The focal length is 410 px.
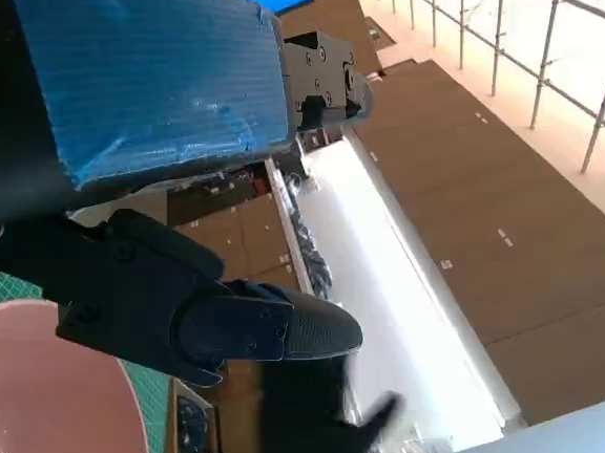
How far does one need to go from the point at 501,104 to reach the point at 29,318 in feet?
11.560

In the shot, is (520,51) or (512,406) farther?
(520,51)

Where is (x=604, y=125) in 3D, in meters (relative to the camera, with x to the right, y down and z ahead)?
(1.989, -0.668, 2.715)

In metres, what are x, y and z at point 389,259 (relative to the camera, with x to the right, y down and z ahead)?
(0.506, 0.194, 2.419)

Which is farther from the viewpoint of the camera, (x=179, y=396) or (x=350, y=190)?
(x=350, y=190)

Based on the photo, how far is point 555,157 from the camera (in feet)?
9.103

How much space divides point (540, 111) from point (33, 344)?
11.388 ft

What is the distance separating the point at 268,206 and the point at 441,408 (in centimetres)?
159.0

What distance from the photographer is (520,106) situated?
3.111 meters

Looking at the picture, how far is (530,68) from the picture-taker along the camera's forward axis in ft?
10.575

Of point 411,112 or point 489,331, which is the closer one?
point 489,331

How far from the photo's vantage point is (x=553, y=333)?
1864 millimetres

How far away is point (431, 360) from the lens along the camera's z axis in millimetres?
2023

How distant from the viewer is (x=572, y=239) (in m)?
2.101

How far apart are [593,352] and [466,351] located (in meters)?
0.513

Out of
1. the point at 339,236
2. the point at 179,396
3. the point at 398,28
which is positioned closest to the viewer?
the point at 179,396

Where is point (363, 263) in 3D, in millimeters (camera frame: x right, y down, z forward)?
(365, 222, 2461)

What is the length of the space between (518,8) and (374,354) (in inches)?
115.93

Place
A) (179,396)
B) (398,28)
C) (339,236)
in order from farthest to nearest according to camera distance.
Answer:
(398,28)
(339,236)
(179,396)

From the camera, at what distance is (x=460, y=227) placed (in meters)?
2.324

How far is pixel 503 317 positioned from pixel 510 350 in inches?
6.43

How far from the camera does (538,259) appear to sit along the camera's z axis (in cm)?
208.7

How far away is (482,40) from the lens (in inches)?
139.48
